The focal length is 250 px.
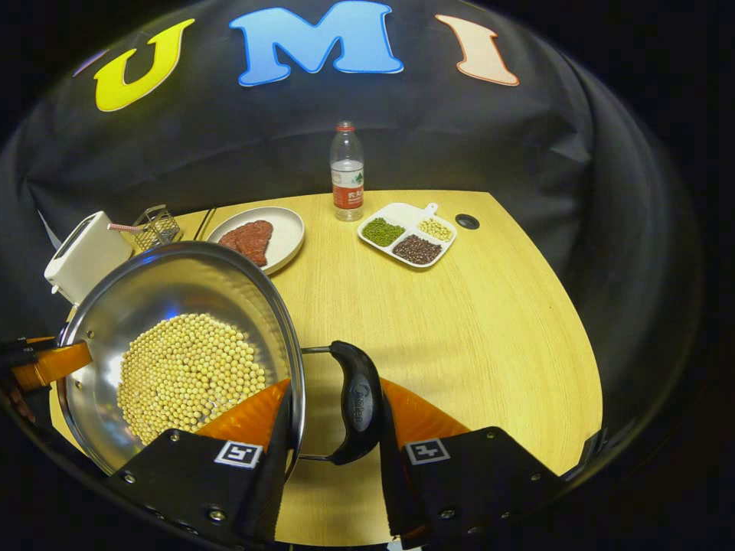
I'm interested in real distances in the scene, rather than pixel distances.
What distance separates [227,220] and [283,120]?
281 millimetres

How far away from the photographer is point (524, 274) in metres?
0.391

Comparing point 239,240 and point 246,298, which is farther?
point 239,240

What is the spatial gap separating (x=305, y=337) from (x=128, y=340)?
234 millimetres

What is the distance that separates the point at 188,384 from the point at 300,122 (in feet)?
1.813

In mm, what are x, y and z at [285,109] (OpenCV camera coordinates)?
(-152, -398, 382)

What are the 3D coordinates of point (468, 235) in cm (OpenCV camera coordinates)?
(20.6, -9.1, 46.4)

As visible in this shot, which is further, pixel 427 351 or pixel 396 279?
pixel 396 279

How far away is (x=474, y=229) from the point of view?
0.479 meters

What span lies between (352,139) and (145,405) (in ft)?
1.656

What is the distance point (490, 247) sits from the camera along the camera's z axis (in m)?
0.441

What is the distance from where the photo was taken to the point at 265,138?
433 mm

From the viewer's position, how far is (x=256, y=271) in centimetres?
15.7

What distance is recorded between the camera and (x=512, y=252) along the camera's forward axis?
1.413 feet

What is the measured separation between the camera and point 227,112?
349mm

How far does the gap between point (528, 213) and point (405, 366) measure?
64.7 centimetres

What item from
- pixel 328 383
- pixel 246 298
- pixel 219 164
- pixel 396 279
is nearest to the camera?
pixel 246 298

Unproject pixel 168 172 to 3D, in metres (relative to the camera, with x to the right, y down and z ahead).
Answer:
(-0.489, -0.310, 0.417)

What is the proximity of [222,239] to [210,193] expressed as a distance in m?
0.224

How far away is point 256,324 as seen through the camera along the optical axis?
18.2 centimetres

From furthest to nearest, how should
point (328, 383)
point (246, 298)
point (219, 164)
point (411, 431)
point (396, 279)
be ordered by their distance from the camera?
point (219, 164) > point (396, 279) > point (328, 383) > point (246, 298) > point (411, 431)

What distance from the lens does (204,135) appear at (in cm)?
37.8

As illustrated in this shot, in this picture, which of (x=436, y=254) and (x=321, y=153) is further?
(x=321, y=153)
